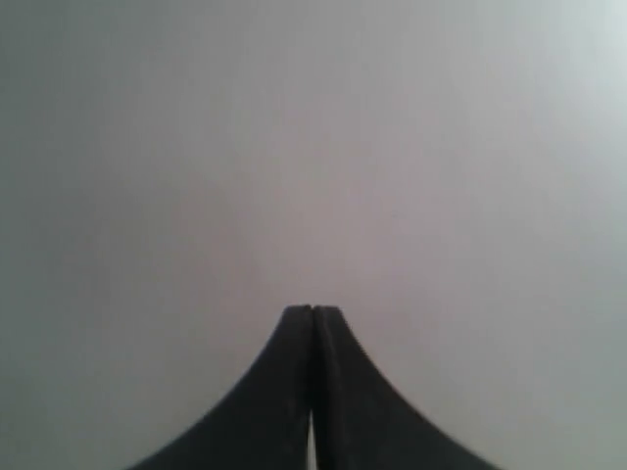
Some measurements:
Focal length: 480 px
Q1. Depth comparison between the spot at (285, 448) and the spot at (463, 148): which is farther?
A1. The spot at (463, 148).

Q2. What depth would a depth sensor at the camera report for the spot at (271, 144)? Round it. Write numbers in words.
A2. Thirty-five centimetres.

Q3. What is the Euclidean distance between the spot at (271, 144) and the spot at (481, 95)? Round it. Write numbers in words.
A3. Sixteen centimetres.

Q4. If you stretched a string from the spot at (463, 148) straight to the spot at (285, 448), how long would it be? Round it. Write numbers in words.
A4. Thirty-two centimetres.

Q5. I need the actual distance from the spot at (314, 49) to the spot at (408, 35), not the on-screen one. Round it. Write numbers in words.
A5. Seven centimetres.

